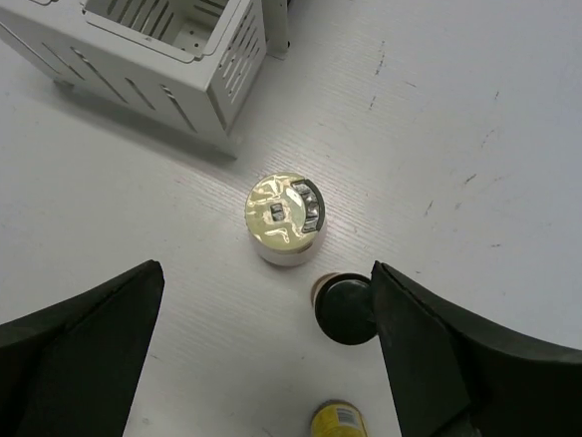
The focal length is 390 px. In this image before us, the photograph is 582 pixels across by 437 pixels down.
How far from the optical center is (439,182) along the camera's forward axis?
13.26 inches

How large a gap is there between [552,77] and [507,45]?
0.048 metres

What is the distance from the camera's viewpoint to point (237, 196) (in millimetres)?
337

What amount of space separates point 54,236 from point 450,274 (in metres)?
0.342

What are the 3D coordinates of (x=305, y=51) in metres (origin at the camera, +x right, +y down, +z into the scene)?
(0.013, -0.150, 0.354)

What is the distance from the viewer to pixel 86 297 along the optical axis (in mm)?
103

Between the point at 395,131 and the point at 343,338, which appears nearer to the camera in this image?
the point at 343,338

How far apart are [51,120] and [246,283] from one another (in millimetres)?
232

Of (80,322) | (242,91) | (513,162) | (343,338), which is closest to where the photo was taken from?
(80,322)

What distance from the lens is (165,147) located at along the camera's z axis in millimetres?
344

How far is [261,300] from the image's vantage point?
1.066ft

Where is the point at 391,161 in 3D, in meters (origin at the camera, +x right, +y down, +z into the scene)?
(0.086, -0.049, 0.339)

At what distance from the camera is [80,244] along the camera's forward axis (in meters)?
0.333

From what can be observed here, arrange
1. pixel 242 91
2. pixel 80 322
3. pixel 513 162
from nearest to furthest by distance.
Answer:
pixel 80 322
pixel 242 91
pixel 513 162

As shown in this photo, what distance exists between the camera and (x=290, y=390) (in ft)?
1.034

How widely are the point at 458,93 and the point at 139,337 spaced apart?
332mm

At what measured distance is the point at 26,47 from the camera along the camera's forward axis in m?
0.280

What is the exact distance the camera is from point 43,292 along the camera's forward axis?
12.91 inches

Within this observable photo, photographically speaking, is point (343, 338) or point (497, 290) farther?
point (497, 290)

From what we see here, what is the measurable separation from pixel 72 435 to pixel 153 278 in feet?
0.206

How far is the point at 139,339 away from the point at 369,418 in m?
0.250

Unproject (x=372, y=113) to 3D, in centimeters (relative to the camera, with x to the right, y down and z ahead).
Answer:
(7.1, -9.2, 34.5)
